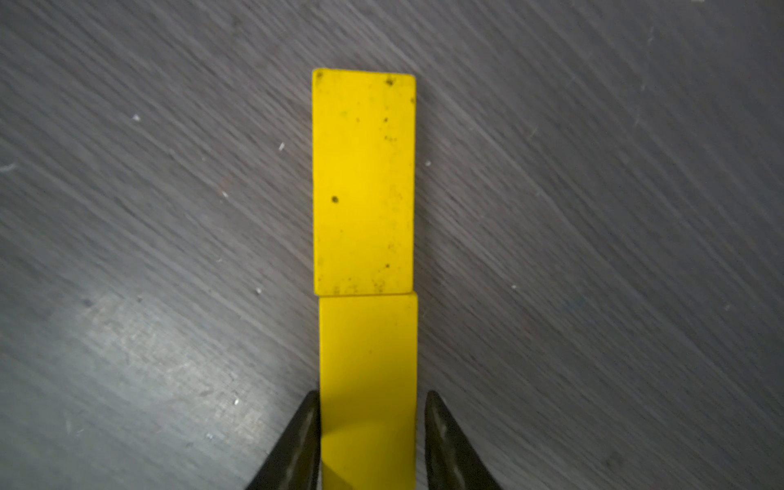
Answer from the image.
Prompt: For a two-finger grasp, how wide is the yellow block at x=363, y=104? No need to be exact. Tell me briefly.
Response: The estimated width of the yellow block at x=363, y=104 is 3 centimeters.

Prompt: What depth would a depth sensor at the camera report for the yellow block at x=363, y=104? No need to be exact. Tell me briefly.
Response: The distance between the lens and the yellow block at x=363, y=104 is 8 centimeters.

